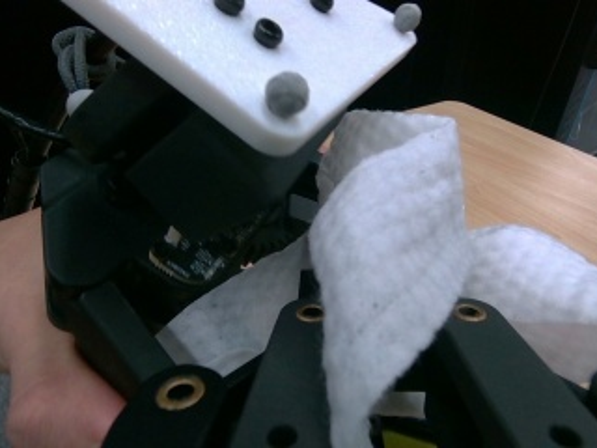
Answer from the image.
What distance is there between the white wet wipe at column 396, row 280 and the surface at column 583, row 75, in centimeters? Answer in JSON. -> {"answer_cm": 149.7}
What depth does the camera see the white wet wipe at column 396, row 280 at, in centimeters? Answer in JSON. -> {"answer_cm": 7.1}
How far is the surface at column 592, row 75 from where the picture was taken, in centimeters? Answer in JSON. -> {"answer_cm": 122.8}
What's the distance from my viewpoint to the surface at column 236, row 400, in centimeters? Answer in JSON. -> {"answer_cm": 6.1}
